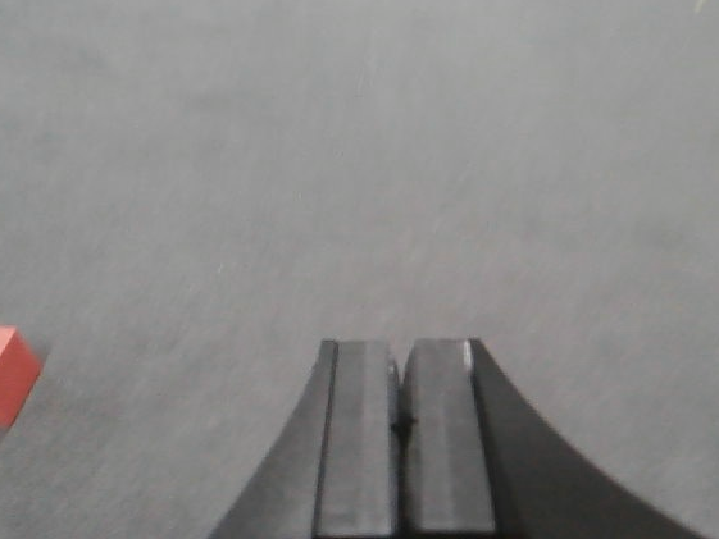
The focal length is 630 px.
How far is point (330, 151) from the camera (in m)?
0.484
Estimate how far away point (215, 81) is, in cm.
56.0
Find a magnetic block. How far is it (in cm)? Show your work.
Location: (4, 373)
Opposite edges: (12, 327), (12, 421)
Size in pixels = 421 - 327 = 94 px
Real size ≈ 4.7 cm
Depth = focal length × real size / size in pixels = 630 × 4.7 / 94 = 31.5 cm
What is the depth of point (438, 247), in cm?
40.7
